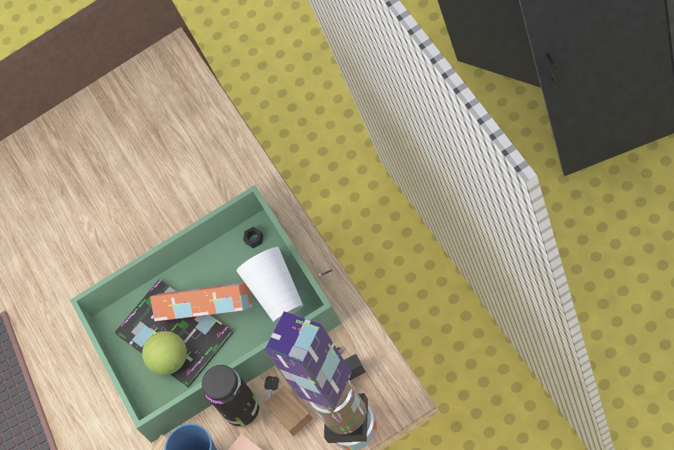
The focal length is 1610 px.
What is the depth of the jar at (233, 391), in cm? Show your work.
Actual size ≈ 6.4 cm
Edge pixels: (215, 408), (244, 383)
Size in pixels = sqrt((244 - 215)^2 + (408 - 383)^2) = 38 px
Depth = focal length * actual size / size in pixels = 1610 * 6.4 / 38 = 271.2 cm
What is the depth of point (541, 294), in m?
2.83
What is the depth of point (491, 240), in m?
3.01
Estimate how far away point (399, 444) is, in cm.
370.9
